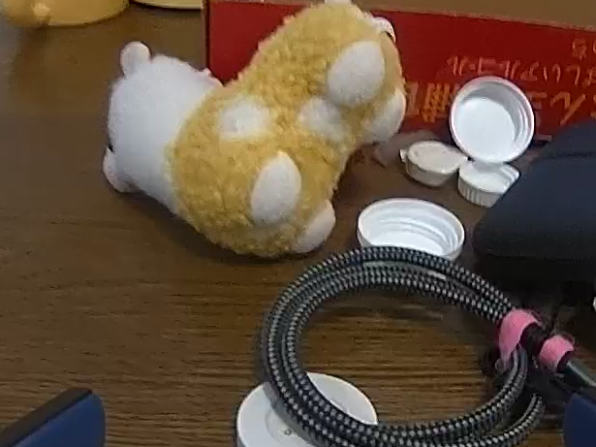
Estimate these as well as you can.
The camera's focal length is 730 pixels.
The physical width of the small white cap at (487, 116) comes out to 43 mm.
The vector from the dark pouch at (584, 217) to the box at (590, 38) has a length of 133 mm.
Between the dark pouch at (584, 217) and the small white cap at (487, 116), the one lying at greater depth is the small white cap.
The box at (590, 38) appears at a camera distance of 344 mm.
Relative to the camera, the plush toy at (245, 160) sits at a depth of 251 mm.
